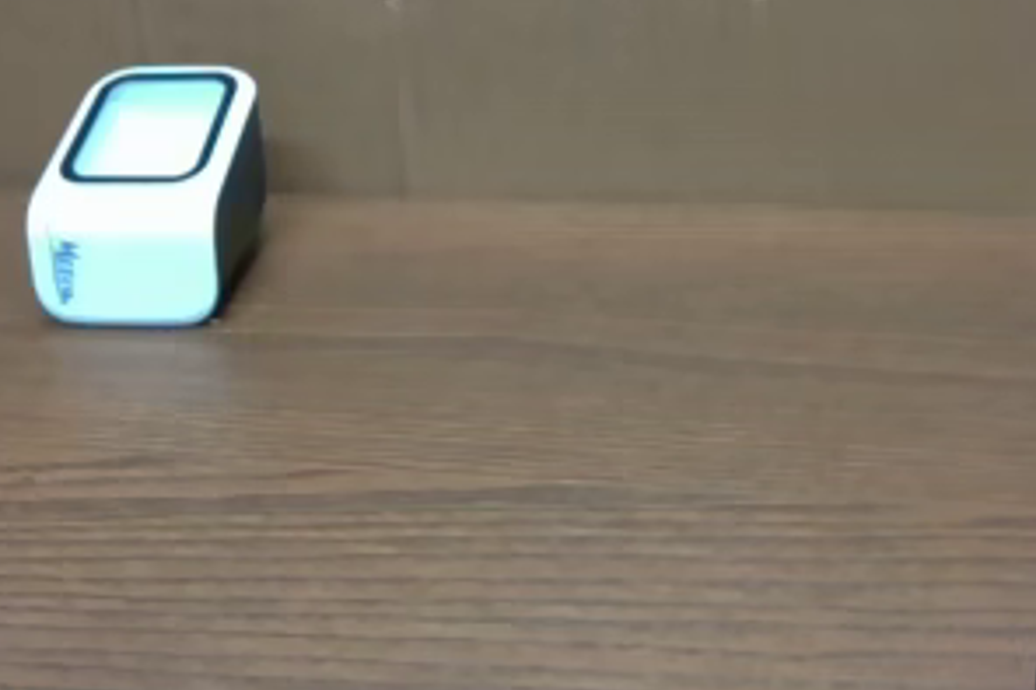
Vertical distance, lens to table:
26 cm
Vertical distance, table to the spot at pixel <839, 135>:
4 cm
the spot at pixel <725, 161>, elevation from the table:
3 cm
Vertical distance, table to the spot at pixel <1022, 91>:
7 cm
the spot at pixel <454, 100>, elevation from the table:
6 cm
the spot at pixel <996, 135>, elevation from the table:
4 cm
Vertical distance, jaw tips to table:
18 cm
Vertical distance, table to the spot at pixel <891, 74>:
8 cm
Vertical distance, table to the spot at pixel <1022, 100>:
6 cm
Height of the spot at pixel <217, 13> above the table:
11 cm
